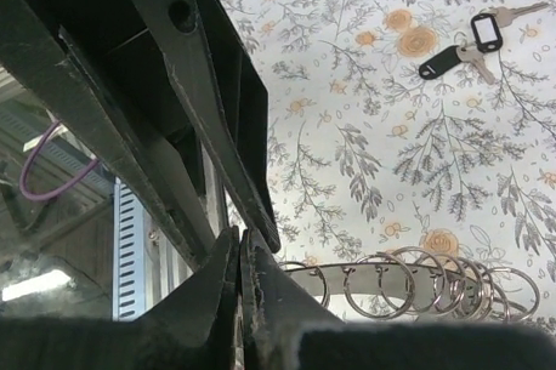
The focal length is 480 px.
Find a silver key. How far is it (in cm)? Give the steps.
Pixel: (467, 55)
Edge pixels: (460, 47), (495, 77)
Size in pixels = sqrt((495 - 460)^2 + (77 - 47)^2) = 46 px
Actual size ≈ 4.5 cm
Distance from the camera = focal length * actual size / size in pixels = 480 * 4.5 / 46 = 47.0 cm
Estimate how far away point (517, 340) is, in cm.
3.3
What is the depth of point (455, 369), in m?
0.032
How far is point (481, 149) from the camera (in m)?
0.404
